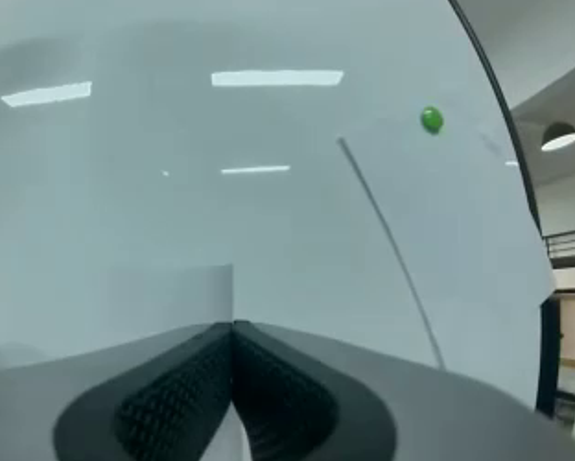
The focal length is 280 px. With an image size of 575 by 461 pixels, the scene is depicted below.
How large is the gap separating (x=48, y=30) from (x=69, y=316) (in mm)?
348

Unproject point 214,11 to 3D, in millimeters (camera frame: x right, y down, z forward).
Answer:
(-80, -263, 264)

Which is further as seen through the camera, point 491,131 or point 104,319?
point 491,131

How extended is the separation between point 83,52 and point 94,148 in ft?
0.43

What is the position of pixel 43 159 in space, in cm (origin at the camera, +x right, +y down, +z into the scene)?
(-24.1, -6.3, 20.5)

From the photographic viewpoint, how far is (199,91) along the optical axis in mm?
249

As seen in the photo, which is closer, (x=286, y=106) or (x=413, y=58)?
(x=286, y=106)

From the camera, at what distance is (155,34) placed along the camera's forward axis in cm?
24.5

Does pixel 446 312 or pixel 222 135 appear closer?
pixel 222 135

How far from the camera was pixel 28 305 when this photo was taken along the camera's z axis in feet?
0.63

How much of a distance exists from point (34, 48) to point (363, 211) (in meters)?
0.43

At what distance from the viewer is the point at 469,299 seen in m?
0.29

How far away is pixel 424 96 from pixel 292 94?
0.17 meters

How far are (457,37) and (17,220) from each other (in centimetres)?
62.5

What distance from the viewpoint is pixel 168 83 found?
0.796ft

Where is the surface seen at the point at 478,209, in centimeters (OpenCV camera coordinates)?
(22.2, -1.8, 30.4)

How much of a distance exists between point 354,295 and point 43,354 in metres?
0.29

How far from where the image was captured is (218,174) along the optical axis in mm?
245

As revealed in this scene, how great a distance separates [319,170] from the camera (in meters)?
0.27

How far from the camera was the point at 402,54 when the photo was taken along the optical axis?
1.027 ft

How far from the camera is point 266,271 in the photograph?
0.805 ft
